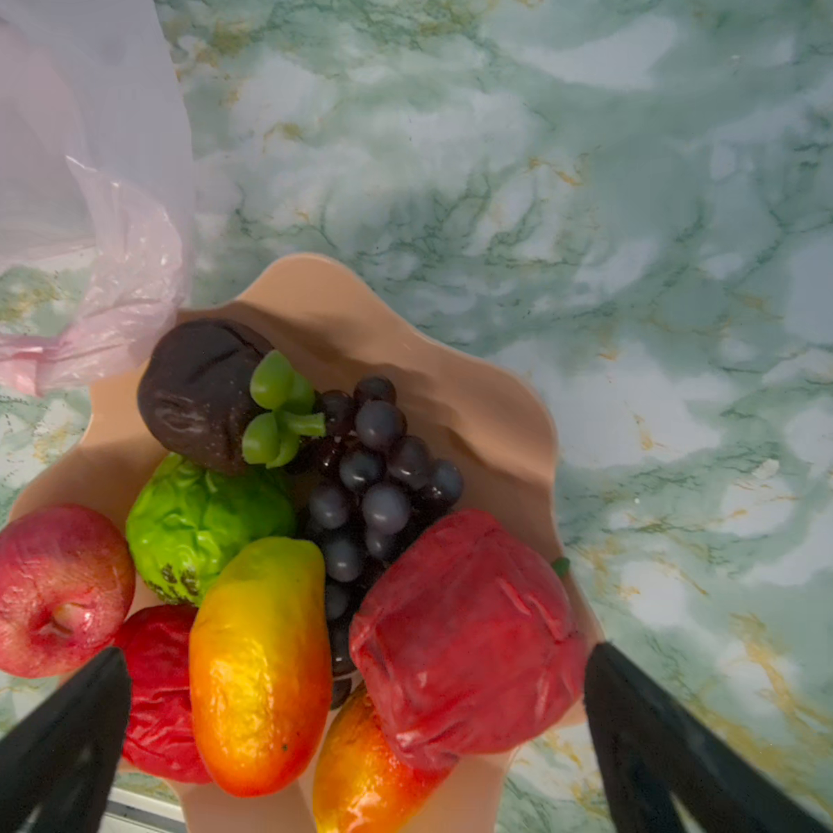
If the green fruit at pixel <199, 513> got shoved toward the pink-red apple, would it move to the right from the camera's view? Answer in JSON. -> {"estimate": "no"}
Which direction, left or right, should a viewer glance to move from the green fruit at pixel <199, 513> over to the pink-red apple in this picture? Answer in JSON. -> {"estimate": "left"}
